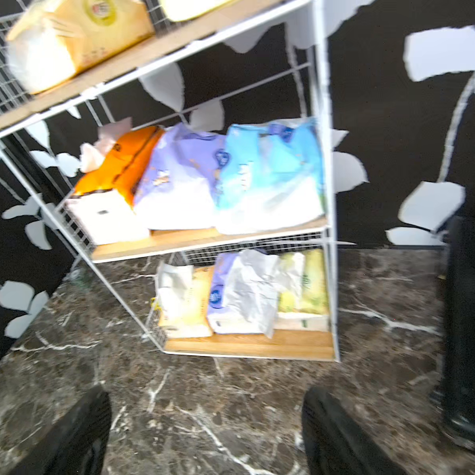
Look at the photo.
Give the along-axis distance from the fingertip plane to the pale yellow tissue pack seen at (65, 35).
23 cm
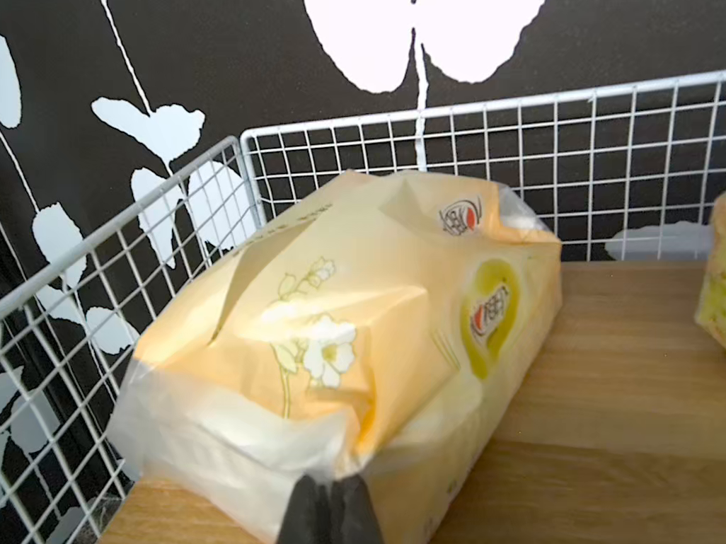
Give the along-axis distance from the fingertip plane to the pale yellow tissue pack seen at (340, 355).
2 cm
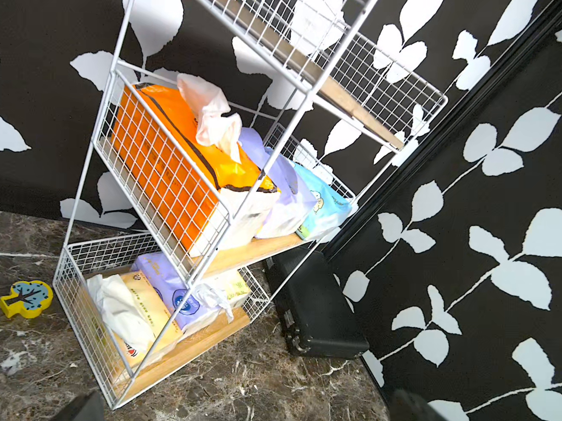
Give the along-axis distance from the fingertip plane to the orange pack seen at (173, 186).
18 cm
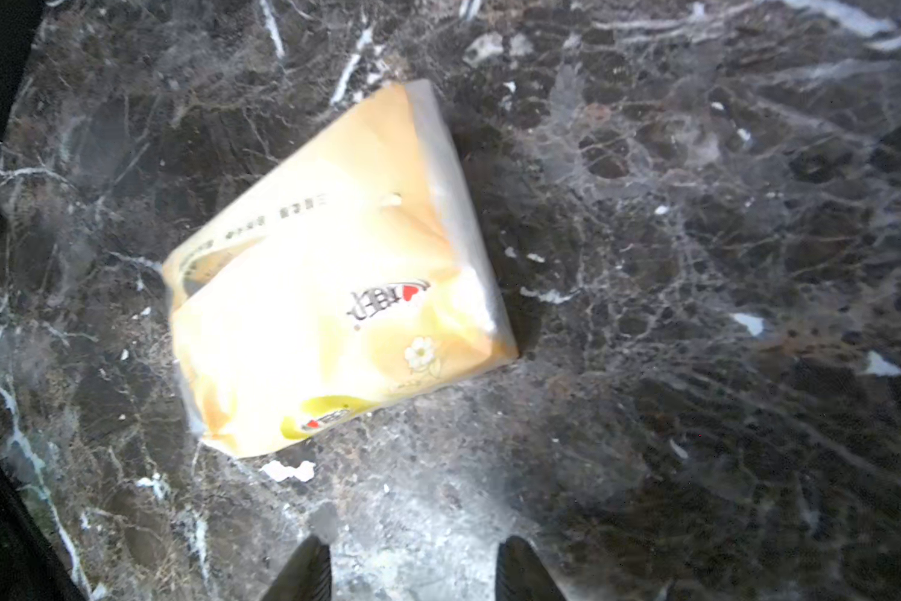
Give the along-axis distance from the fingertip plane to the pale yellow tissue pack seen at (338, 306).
5 cm
